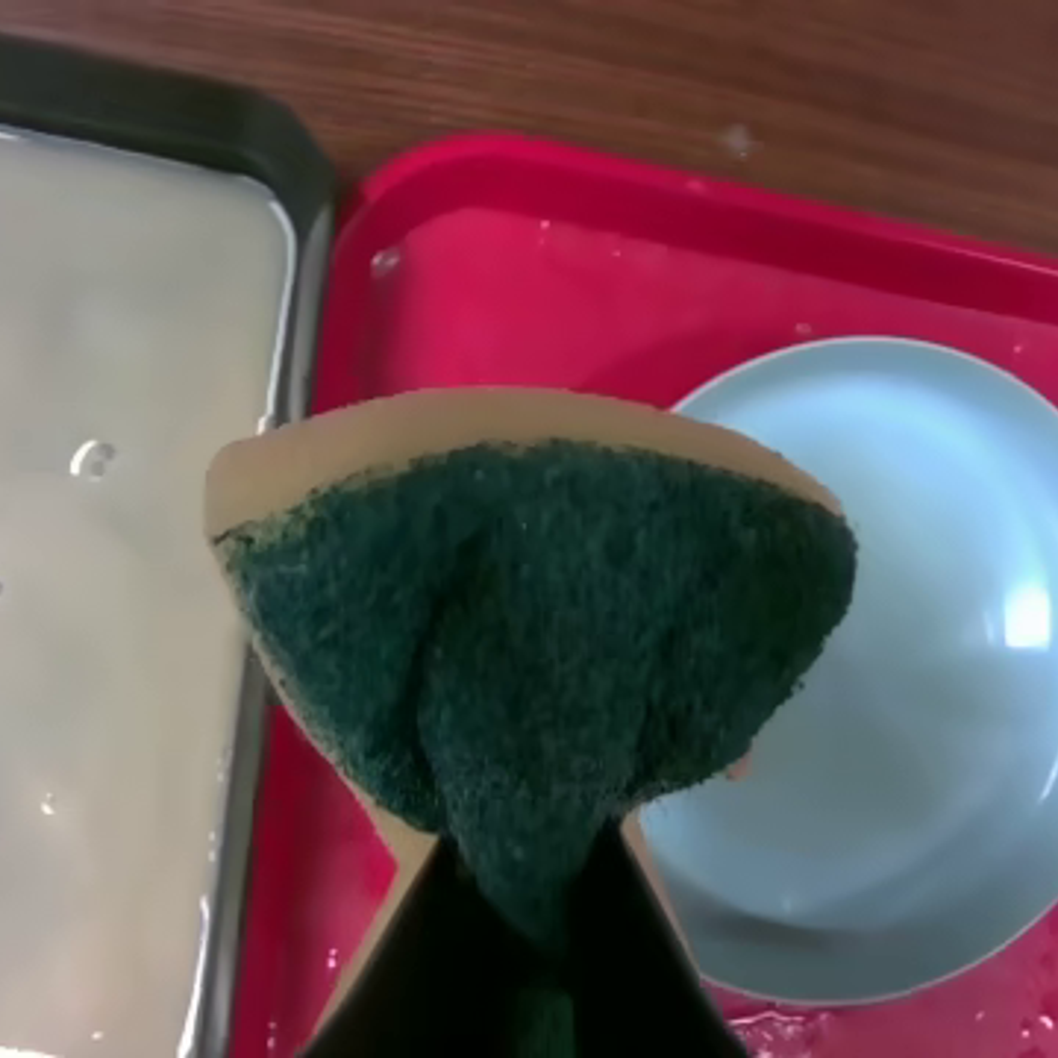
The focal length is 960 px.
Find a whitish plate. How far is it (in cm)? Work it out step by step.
Pixel: (903, 836)
Endpoints: (875, 997), (935, 347)
Size in pixels = √((935 − 875)² + (997 − 347)²) = 653 px
Actual size ≈ 18.9 cm
Depth = focal length × actual size / size in pixels = 960 × 18.9 / 653 = 27.8 cm
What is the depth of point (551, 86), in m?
0.258
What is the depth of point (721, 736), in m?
0.086
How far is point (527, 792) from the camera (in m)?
0.080
